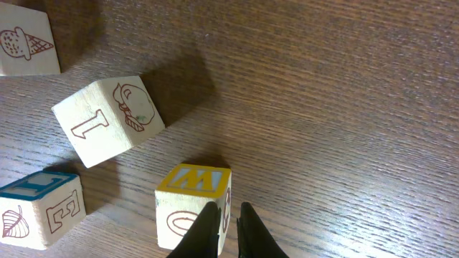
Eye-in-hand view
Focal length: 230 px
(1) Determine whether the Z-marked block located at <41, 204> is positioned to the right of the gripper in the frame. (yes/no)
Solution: no
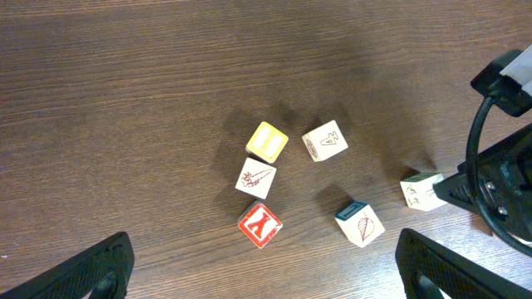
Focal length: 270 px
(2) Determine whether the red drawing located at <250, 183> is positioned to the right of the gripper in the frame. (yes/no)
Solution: no
